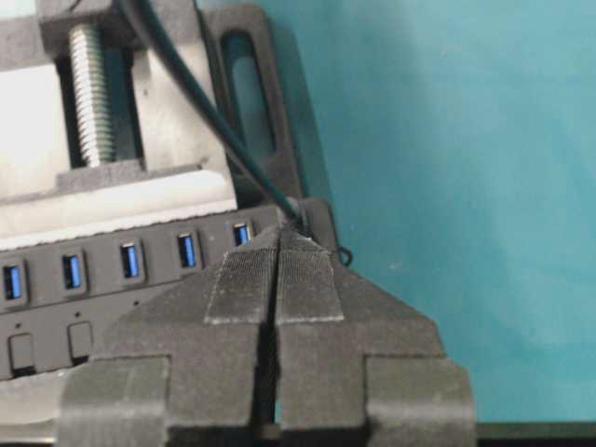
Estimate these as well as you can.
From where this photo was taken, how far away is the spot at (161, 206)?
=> Approximately 224 millimetres.
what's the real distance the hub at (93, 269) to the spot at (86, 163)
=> roughly 49 millimetres
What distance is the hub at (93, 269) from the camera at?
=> About 217 millimetres.
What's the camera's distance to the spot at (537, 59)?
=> Around 303 millimetres.
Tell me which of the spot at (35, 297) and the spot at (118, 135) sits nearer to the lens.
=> The spot at (35, 297) sits closer.
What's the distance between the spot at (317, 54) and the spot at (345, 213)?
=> Estimated: 82 millimetres.
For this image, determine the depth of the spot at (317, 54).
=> Approximately 300 millimetres.
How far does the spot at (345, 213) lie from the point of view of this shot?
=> Looks like 283 millimetres.
